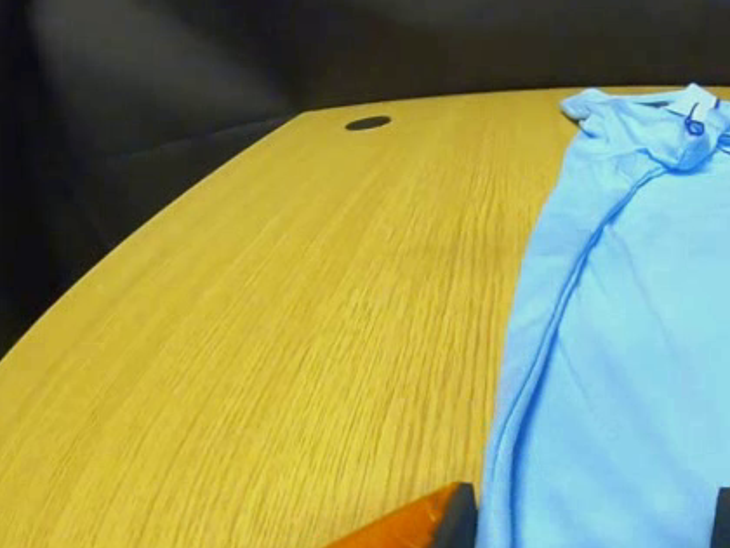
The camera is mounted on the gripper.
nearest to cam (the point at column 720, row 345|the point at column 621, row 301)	The point at column 720, row 345.
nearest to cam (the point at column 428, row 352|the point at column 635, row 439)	The point at column 635, row 439.
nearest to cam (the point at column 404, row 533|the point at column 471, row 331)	The point at column 404, row 533.
